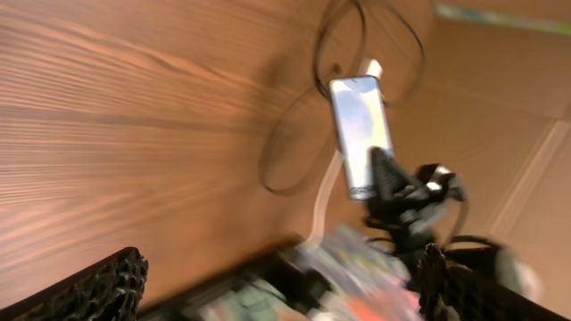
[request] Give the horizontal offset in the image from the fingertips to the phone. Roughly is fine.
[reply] 10 cm to the right
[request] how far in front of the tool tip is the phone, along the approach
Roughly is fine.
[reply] 28 cm
